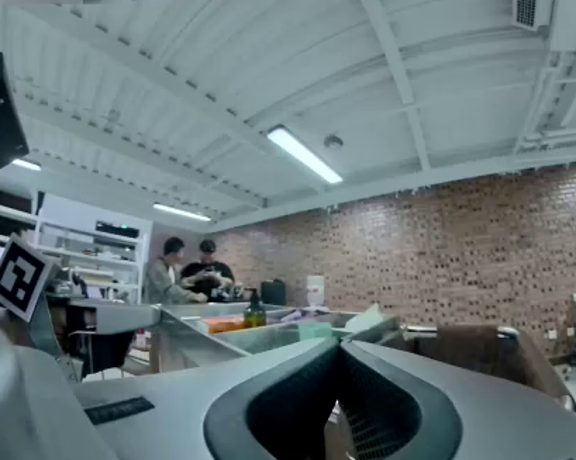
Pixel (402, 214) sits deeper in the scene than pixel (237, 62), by four feet.
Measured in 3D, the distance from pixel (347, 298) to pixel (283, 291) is four feet.
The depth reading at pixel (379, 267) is eleven feet.
